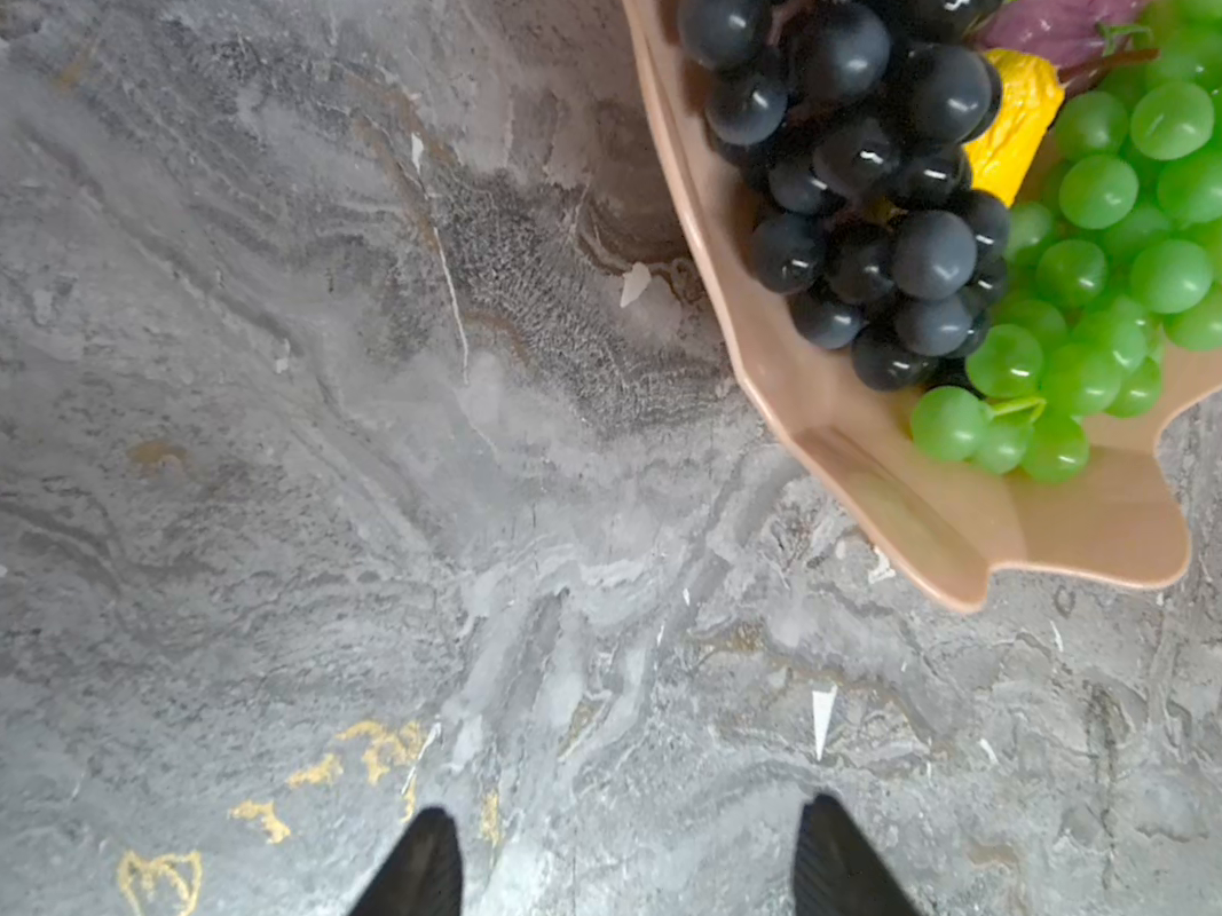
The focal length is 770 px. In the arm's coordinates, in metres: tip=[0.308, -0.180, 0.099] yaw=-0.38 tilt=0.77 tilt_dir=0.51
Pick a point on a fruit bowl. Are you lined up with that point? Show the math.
Fruit bowl: pixel (1003, 523)
Spot straight below the gripper: (410, 696)
Offset right in the image ≈ 0.142 m
Offset up in the image ≈ 0.032 m
Image right, in the arm's axes = (cos(yaw), sin(yaw)) = (cos(-0.38), sin(-0.38)) = (0.929, -0.371)
Image up, in the arm's axes = (-sin(yaw), cos(yaw)) = (0.371, 0.929)
Move = offset right × image right + offset up × image up = 0.142 × (0.929, -0.371) + 0.032 × (0.371, 0.929) = (0.144, -0.023) m
Goal = tip + move = (0.308, -0.180) + (0.144, -0.023) = (0.452, -0.203) m
Length of the move = √(0.144² + (-0.023)²) = 0.146 m
Lined up (within 0.02 m)? 0.146 ≥ 0.02, so no
